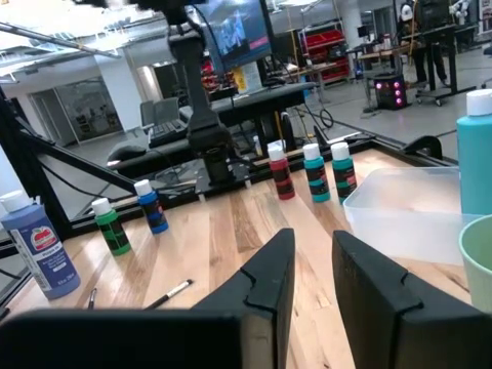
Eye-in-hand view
What is the length of the tall blue bottle at (27, 223) at its widest or tallest, whichever is longer? Report lengths in inches. Answer in JSON. Answer: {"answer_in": 6.5}
closer one? the tall blue bottle at (27, 223) / the small blue bottle at (147, 199)
Answer in JSON. Answer: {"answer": "tall blue bottle"}
How far is the green bottle at (109, 221) from where the picture was taken? Report lengths in inches. Answer in JSON. Answer: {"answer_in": 21.9}
